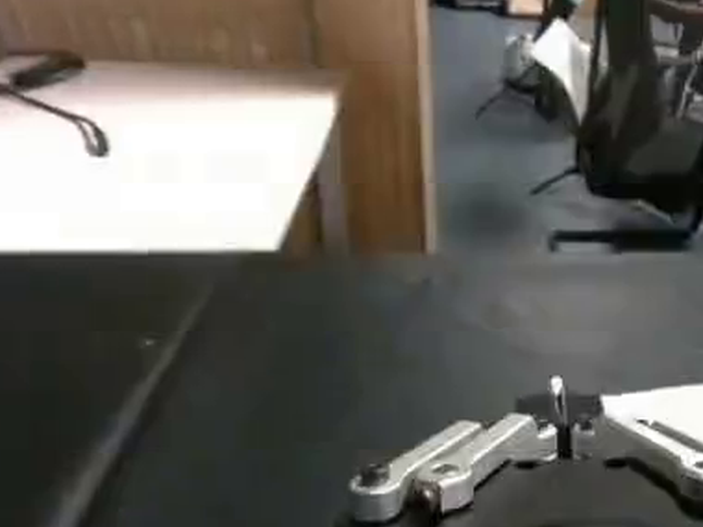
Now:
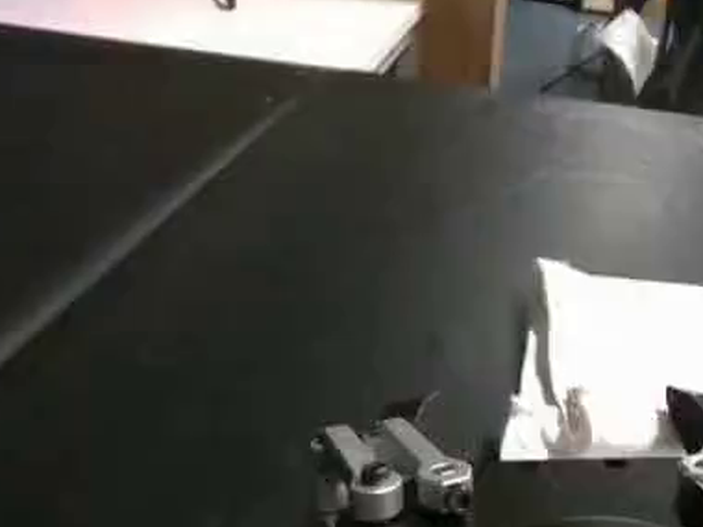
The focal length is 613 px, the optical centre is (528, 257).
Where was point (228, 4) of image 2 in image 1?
[100, 147]
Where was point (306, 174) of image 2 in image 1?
[194, 504]
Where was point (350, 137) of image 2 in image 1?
[254, 398]
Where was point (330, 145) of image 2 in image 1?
[227, 424]
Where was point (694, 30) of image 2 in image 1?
[631, 69]
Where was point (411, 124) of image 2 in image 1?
[332, 350]
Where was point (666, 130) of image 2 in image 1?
[635, 288]
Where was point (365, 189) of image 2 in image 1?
[275, 519]
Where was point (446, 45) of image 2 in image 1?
[370, 129]
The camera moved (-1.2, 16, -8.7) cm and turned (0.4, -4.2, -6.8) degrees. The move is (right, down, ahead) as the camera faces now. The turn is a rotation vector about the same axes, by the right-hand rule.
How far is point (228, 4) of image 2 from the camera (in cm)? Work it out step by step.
Match in image 1: (100, 147)
Lens distortion: small
Without the rotation = (100, 147) rotated by (-0.4, 4.2, 6.8) degrees = (179, 111)
Shift in y = 111 - 4 = 107 px
Pixels from centre = 111 - 257 = -146 px
Depth = (focal length · move down - pixels from centre · move ahead) / shift = (613 · 16 - (-146) · (-8.7)) / 107 = (9808 - 1270.2) / 107 = 8537.8 / 107 = 79.8 cm
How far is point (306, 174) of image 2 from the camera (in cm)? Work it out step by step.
Match in image 1: (194, 504)
Lens distortion: small
Without the rotation = (194, 504) rotated by (-0.4, 4.2, 6.8) degrees = (224, 462)
Shift in y = 462 - 174 = 288 px
Pixels from centre = 462 - 257 = 205 px
Depth = (focal length · move down - pixels from centre · move ahead) / shift = (613 · 16 - 205 · (-8.7)) / 288 = (9808 - (-1783.5)) / 288 = 11591.5 / 288 = 40.2 cm
